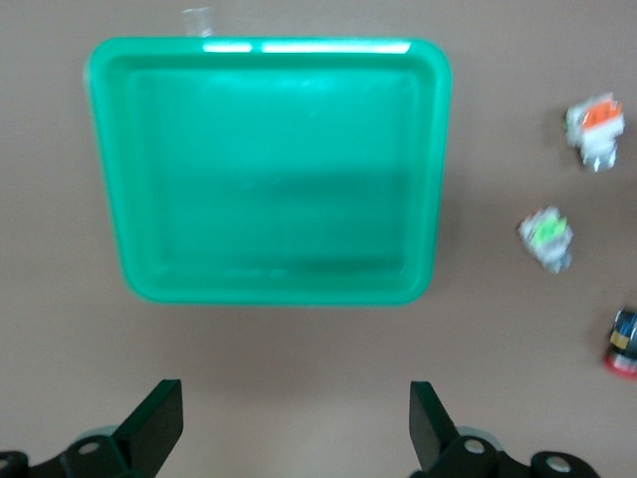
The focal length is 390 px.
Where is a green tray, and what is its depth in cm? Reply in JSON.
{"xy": [269, 290], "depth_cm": 44.0}
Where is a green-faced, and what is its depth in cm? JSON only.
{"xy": [544, 236], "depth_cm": 41.8}
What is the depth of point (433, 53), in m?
0.35
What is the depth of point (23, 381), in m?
0.51
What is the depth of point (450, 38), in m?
0.36
